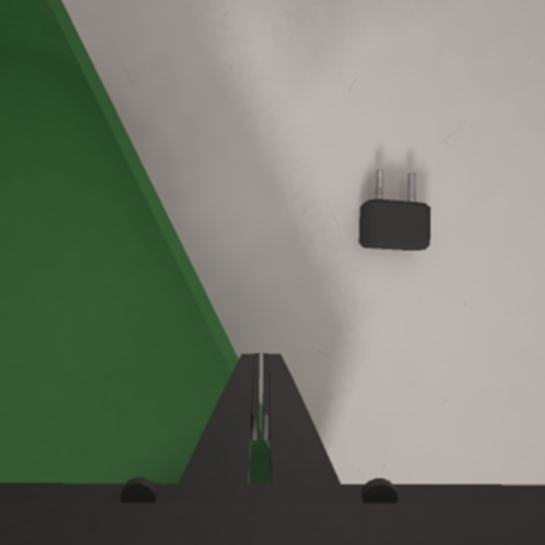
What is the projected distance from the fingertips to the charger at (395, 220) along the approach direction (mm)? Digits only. 101
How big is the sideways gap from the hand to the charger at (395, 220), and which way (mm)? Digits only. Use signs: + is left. -69
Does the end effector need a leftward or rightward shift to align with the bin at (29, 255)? left
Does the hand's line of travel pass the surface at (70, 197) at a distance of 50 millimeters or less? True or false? false
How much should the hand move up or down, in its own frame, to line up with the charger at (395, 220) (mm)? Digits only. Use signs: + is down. -26
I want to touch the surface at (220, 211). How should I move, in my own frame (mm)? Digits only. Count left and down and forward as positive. [22, -30, 107]
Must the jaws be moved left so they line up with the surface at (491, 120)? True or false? false
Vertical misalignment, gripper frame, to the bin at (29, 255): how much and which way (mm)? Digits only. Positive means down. -12
